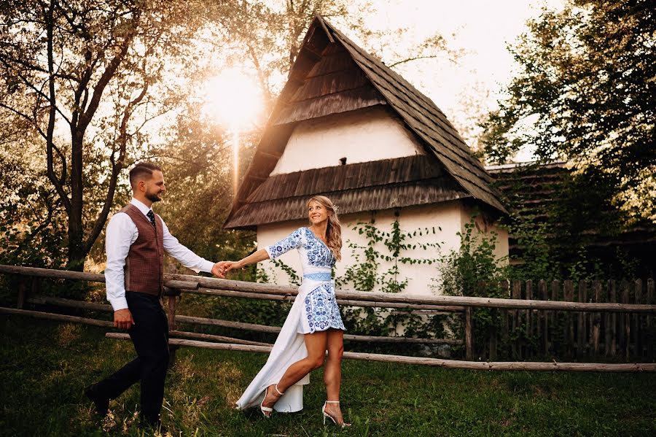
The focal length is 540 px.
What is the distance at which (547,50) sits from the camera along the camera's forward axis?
9.01 meters

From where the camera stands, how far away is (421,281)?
9383mm

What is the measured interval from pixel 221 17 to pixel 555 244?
36.4 feet

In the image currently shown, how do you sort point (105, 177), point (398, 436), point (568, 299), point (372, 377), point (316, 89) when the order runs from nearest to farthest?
1. point (398, 436)
2. point (372, 377)
3. point (568, 299)
4. point (316, 89)
5. point (105, 177)

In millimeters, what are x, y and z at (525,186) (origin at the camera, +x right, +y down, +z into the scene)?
(4439, -719, 12008)

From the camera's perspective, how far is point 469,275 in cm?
867

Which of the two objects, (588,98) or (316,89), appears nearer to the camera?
(588,98)

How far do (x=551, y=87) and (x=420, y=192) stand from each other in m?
2.66

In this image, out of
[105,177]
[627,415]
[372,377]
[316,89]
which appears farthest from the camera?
[105,177]

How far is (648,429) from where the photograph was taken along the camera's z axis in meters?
4.65

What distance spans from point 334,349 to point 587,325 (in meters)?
5.68

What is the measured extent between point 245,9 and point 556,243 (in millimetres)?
11257

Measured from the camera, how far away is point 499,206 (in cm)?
1086

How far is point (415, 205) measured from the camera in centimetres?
952

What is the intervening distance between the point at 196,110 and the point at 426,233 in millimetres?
8128

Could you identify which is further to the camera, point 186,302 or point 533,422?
point 186,302

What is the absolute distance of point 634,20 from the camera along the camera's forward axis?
305 inches

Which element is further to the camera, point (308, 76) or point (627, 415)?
point (308, 76)

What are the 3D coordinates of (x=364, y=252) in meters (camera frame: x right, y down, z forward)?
(0.68, 0.62, 9.84)

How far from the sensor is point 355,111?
10.5 metres

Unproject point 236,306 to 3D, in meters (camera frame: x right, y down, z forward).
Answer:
(-1.65, 1.59, 9.63)

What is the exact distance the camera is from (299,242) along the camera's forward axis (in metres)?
4.62

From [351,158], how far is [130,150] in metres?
5.44
